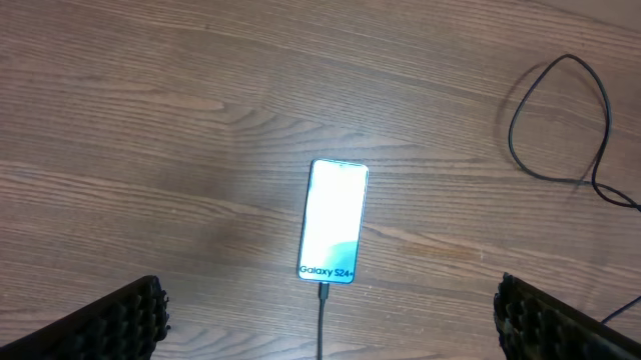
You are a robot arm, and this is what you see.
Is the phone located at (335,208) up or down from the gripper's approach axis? down
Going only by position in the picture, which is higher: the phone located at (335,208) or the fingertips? the phone located at (335,208)
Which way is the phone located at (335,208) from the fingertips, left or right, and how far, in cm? 1.8 cm to the right
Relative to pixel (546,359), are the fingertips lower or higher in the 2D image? higher
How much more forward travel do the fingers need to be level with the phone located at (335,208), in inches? 11.6 in
